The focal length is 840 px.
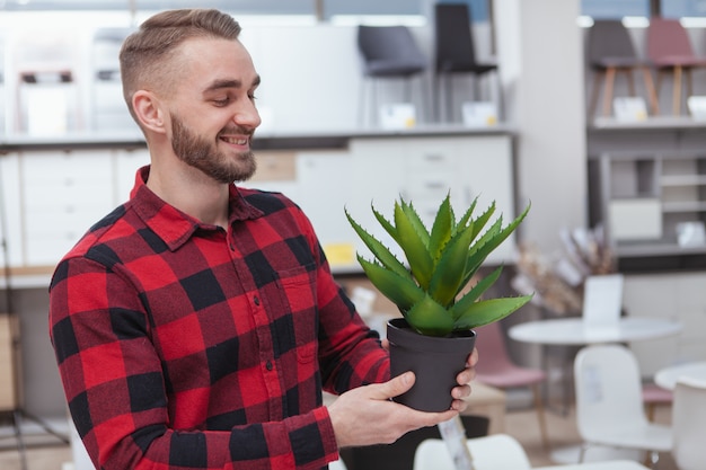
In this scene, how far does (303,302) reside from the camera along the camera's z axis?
53.3 inches

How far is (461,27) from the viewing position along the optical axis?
264 inches

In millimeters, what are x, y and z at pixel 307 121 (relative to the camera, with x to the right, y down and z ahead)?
(-366, -912, 6723)

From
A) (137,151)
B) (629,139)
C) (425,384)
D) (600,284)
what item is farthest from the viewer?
(629,139)

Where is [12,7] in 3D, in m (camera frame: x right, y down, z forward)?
(-2.60, -1.74, 6.43)

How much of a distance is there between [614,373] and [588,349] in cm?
18

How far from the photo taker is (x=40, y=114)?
6074 millimetres

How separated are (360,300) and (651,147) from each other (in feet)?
13.2

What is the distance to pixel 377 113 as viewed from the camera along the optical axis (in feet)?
22.4

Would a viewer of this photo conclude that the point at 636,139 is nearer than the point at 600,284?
No

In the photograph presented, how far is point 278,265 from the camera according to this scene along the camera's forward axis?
136 centimetres

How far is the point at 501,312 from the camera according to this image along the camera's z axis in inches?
42.6

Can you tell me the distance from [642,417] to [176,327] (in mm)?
3097

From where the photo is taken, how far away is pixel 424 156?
634 cm

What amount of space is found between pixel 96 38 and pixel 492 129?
2981 mm

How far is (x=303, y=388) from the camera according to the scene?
1341mm

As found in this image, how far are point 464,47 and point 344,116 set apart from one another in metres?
1.10

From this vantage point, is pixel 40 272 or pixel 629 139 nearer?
pixel 40 272

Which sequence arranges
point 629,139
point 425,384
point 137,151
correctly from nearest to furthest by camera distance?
point 425,384 < point 137,151 < point 629,139

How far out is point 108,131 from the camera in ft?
20.4

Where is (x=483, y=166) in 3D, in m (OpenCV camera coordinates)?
(0.99, -0.52, 6.37)

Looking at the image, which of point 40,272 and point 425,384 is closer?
point 425,384

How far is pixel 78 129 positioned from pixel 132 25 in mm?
929
